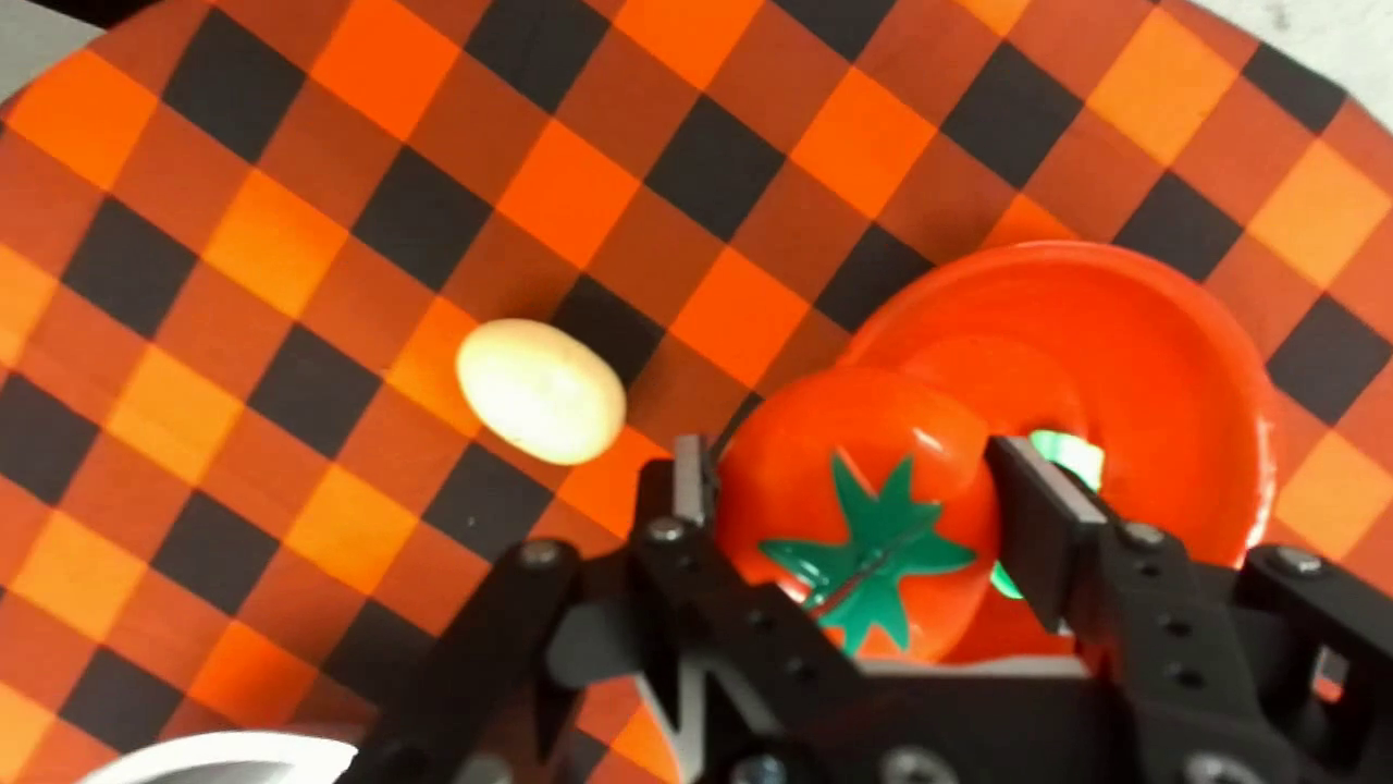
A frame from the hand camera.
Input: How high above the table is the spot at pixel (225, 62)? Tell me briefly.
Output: Relative to the table, the height of the spot at pixel (225, 62) is 0.0 cm.
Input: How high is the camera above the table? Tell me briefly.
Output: The lens's height over the table is 30.9 cm.
